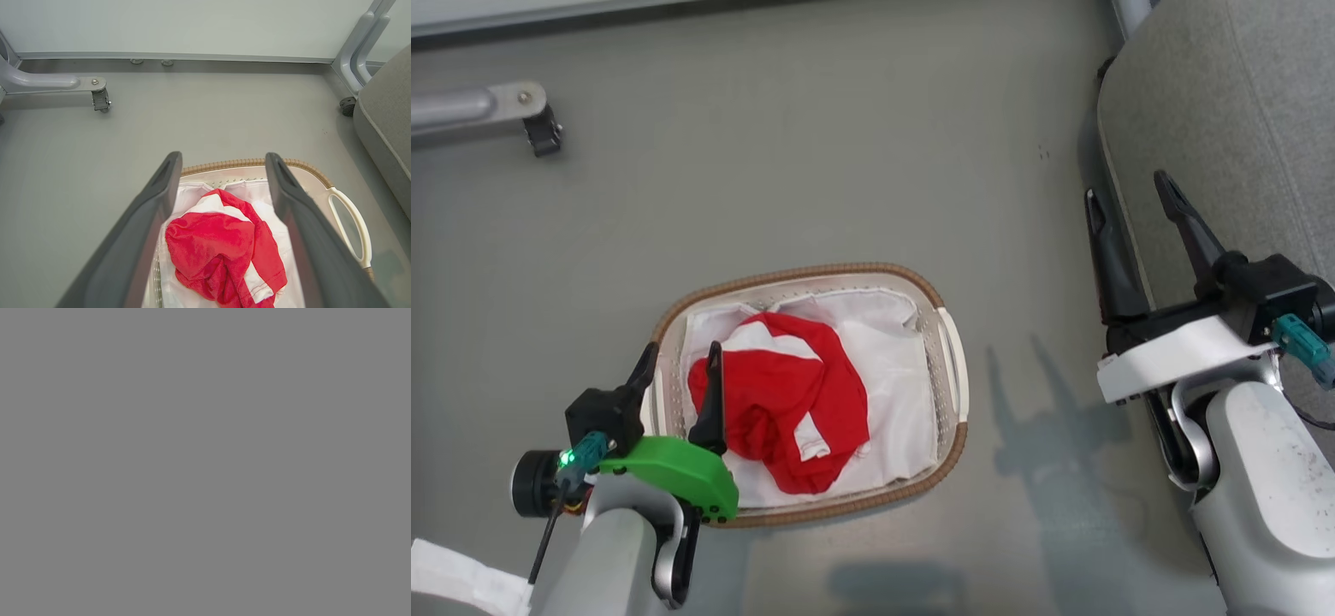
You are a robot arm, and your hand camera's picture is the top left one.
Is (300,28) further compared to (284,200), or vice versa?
(300,28)

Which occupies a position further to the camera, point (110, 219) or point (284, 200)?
point (110, 219)

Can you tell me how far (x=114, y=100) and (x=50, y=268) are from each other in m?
0.400

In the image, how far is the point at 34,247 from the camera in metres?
0.379

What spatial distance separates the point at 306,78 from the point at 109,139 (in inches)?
26.44

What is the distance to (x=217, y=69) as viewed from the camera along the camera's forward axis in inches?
27.08

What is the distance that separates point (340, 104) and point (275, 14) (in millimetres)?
339

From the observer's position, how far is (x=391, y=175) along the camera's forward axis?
445 millimetres

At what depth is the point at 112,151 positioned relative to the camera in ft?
1.611

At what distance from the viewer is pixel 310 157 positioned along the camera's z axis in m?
0.534

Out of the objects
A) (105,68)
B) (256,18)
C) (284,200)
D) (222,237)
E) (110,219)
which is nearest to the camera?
(284,200)

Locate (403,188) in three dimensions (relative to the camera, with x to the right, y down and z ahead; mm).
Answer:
(430, 77, 416)

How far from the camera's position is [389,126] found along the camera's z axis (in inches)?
16.63

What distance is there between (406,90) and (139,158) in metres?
0.584

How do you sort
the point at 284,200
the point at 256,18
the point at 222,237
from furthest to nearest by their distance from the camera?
the point at 256,18 → the point at 222,237 → the point at 284,200

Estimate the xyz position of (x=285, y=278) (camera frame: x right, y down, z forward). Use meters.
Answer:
(0.120, 0.187, 0.307)

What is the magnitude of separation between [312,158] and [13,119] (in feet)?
2.487

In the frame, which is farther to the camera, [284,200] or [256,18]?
[256,18]

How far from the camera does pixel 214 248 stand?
27.6cm

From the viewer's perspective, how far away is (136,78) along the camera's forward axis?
62.4cm

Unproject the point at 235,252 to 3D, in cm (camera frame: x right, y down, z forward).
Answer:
(4.0, 13.2, 28.1)

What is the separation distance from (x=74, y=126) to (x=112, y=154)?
0.130 metres

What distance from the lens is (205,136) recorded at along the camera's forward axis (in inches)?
21.22
